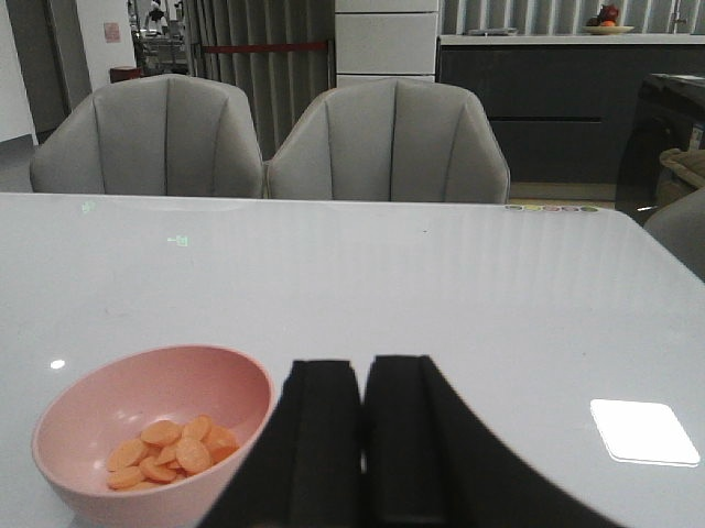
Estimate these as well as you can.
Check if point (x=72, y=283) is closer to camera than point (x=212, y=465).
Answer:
No
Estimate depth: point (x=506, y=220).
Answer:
As far as I can tell, point (x=506, y=220) is 78.0 centimeters from the camera.
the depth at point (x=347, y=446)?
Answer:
The depth of point (x=347, y=446) is 8.4 centimeters.
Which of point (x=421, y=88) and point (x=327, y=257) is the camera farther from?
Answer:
Between point (x=421, y=88) and point (x=327, y=257), the one lying at greater depth is point (x=421, y=88).
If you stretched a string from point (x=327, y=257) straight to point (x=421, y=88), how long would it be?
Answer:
Point (x=421, y=88) lies at a distance from point (x=327, y=257) of about 59.4 centimeters.
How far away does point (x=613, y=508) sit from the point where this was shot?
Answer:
Seen from the camera, point (x=613, y=508) lies at a depth of 31.9 centimeters.
